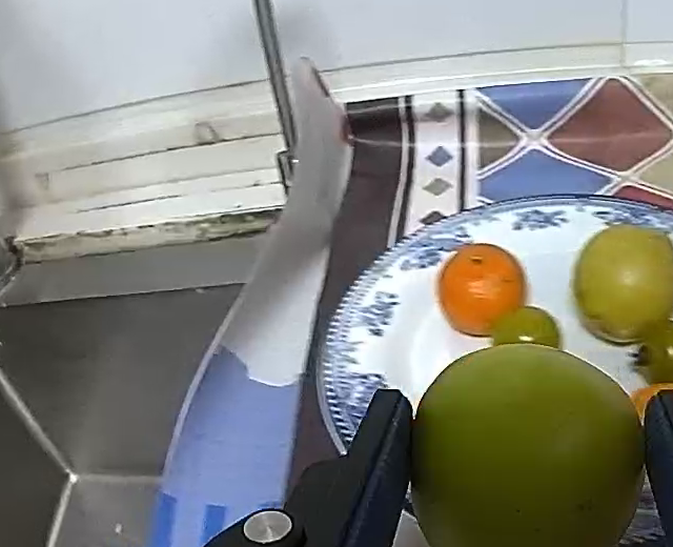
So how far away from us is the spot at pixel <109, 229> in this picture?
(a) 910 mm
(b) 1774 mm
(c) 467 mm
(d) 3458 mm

c

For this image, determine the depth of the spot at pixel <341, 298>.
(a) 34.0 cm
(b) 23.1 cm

a

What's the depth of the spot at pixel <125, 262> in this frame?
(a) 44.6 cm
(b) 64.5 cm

a

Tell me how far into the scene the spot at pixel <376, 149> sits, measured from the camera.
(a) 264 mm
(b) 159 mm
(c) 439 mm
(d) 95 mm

c

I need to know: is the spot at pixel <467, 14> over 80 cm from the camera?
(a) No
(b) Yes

a

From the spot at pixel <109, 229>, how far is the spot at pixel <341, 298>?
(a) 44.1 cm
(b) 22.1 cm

b

